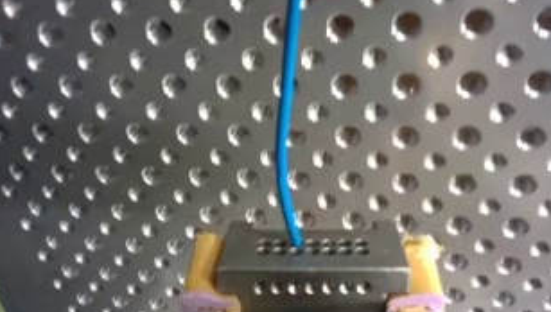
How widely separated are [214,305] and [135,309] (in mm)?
177

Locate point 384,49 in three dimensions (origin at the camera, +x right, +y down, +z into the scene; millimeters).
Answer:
(34, -33, 168)

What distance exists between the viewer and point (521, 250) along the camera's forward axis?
0.201 metres

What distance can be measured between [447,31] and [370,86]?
2.9 centimetres

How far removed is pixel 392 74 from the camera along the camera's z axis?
172 mm

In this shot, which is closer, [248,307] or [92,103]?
[248,307]

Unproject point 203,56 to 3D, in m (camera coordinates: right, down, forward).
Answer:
(-0.024, -0.034, 0.186)

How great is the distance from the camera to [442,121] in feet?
0.582

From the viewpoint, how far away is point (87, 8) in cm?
18.3

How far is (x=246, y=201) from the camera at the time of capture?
0.712ft

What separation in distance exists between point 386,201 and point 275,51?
0.239 feet

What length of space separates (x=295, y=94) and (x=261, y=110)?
1.7cm

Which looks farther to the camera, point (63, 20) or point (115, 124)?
point (115, 124)

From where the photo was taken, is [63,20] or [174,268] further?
[174,268]

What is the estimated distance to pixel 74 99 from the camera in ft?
0.676

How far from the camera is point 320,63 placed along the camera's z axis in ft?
0.579

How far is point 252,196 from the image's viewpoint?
215mm

